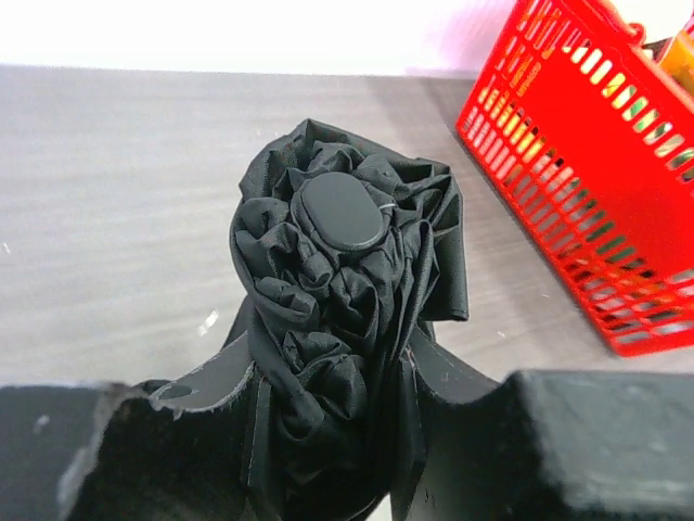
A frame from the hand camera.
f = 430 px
closest to lens, the spot at x=164, y=229 or the spot at x=159, y=376 - the spot at x=159, y=376
camera-to-spot at x=72, y=203 distance - 0.38 metres
3D dist the spot at x=550, y=189 to the spot at x=72, y=203 - 0.51 metres
the spot at x=550, y=189 distance to camera - 0.50 metres
range to the spot at x=653, y=314 - 0.45 metres
